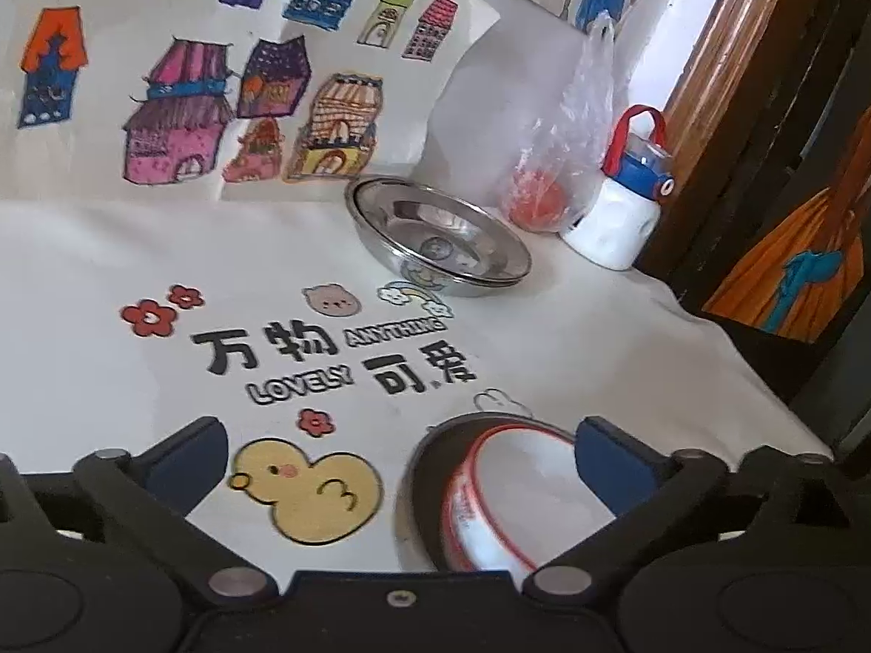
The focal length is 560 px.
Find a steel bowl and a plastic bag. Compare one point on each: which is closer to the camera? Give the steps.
Steel bowl: pixel (434, 238), depth ~ 49.5 cm
Plastic bag: pixel (553, 181), depth ~ 59.4 cm
Compare the depths: 49.5 < 59.4
Closer: steel bowl
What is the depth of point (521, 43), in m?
0.52
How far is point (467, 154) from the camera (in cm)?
58.7
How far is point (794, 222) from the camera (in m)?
0.89
